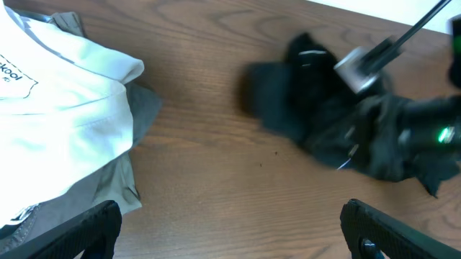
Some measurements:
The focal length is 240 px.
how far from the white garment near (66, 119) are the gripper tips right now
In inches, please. around 6.8 inches
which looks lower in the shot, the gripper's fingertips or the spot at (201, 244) the spot at (201, 244)
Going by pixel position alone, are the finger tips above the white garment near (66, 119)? no
